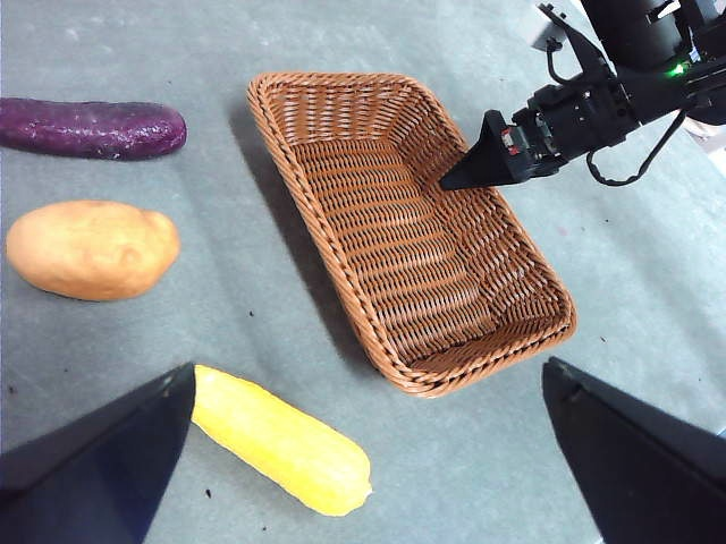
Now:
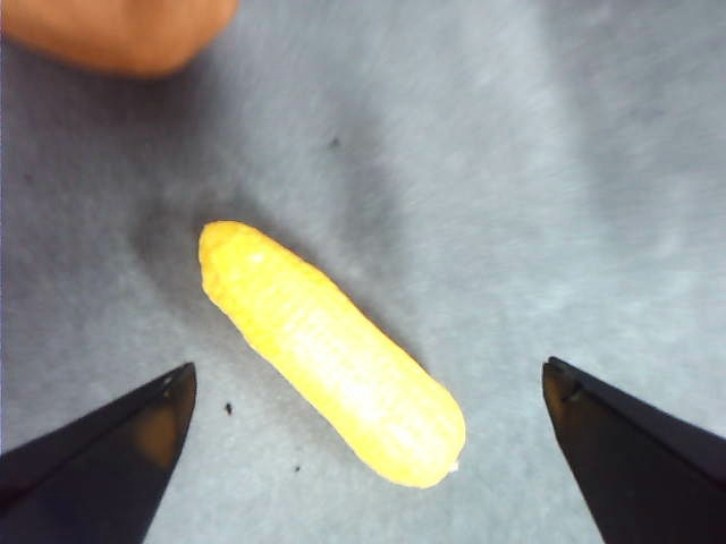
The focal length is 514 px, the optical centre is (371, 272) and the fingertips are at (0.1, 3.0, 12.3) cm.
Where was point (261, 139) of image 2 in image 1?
[203, 321]
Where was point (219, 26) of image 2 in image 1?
[171, 262]
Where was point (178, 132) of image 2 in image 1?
[153, 326]
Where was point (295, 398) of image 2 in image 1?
[253, 478]
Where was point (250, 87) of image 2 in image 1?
[192, 293]
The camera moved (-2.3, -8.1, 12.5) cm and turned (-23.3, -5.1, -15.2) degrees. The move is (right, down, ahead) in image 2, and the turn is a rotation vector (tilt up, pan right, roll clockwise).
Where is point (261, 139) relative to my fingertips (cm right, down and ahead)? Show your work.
Match in image 1: (203, 321)
Lens distortion: small
Corrected for the turn = (203, 321) rotated by (23.3, 5.1, 15.2) degrees = (265, 68)
Disparity in y = 68 - 139 = -71 px
Pixels from centre = 68 - 272 = -204 px
Depth = (focal length * move down - pixels from centre * move ahead) / disparity = (514 * (-8.1) - (-204) * 12.5) / (-71) = (-4163.4 - (-2550)) / (-71) = -1613.4 / (-71) = 22.7 cm
Right of the camera = (x - centre x) * depth / focal length = (261 - 371) * 22.7 / 514 = -4.9 cm
Down from the camera = (y - centre y) * depth / focal length = (139 - 272) * 22.7 / 514 = -5.9 cm
Offset = (right, down, depth) - fingertips = (-4.9, -5.9, 22.7) - (0.1, 3.0, 12.3) = (-5.0, -8.9, 10.4) cm
If I closed now, would that point be between the fingertips? no
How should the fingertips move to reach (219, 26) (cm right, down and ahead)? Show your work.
Match in image 1: (171, 262)
Lens distortion: small
Corrected for the turn = (171, 262) rotated by (23.3, 5.1, 15.2) degrees = (242, -8)
Disparity in y = -8 - 26 = -34 px
Pixels from centre = -8 - 272 = -280 px
Depth = (focal length * move down - pixels from centre * move ahead) / disparity = (514 * (-8.1) - (-280) * 12.5) / (-34) = (-4163.4 - (-3500)) / (-34) = -663.4 / (-34) = 19.5 cm
Right of the camera = (x - centre x) * depth / focal length = (219 - 371) * 19.5 / 514 = -5.8 cm
Down from the camera = (y - centre y) * depth / focal length = (26 - 272) * 19.5 / 514 = -9.3 cm
Offset = (right, down, depth) - fingertips = (-5.8, -9.3, 19.5) - (0.1, 3.0, 12.3) = (-5.9, -12.3, 7.2) cm
If I closed now, would that point be between the fingertips? no
